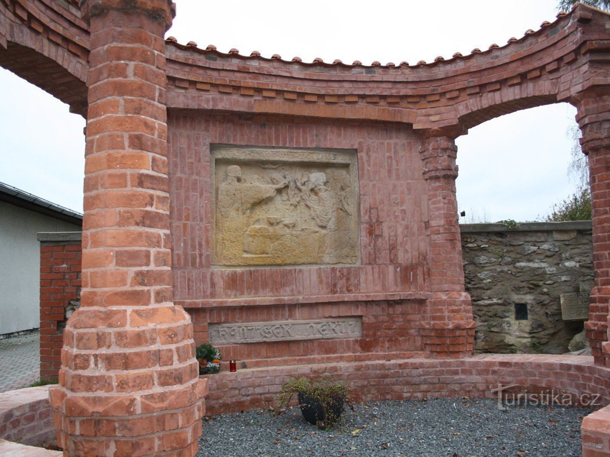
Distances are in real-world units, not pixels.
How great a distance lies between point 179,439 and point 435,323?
5219 millimetres

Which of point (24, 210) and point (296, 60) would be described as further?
point (24, 210)

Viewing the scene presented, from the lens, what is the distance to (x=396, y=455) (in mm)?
5153

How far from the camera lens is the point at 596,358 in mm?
6461

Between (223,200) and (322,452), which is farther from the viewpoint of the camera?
(223,200)

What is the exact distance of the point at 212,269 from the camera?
7005 mm

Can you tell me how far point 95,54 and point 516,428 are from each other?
569cm

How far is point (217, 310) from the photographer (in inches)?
272

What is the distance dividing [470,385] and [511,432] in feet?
4.81

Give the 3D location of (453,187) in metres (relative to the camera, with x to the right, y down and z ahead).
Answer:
(2.23, -0.61, 7.68)

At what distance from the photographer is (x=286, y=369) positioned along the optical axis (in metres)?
6.92

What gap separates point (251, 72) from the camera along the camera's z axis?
7198 millimetres

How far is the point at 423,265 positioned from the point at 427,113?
2.28 meters

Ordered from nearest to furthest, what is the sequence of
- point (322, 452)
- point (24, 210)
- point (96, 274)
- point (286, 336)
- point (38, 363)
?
point (96, 274) < point (322, 452) < point (286, 336) < point (38, 363) < point (24, 210)

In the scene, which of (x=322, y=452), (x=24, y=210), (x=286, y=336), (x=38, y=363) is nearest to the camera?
(x=322, y=452)

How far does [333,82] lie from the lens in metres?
7.55

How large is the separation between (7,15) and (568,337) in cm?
849

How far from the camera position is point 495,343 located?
818 cm

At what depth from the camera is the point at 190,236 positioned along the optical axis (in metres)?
6.91

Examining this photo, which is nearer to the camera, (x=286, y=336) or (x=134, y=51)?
(x=134, y=51)

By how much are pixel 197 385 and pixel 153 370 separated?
11.9 inches

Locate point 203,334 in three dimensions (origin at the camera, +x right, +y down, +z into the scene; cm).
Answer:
(-134, 140, 685)

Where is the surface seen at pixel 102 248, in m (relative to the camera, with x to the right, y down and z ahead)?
(-1.11, 0.11, 2.85)
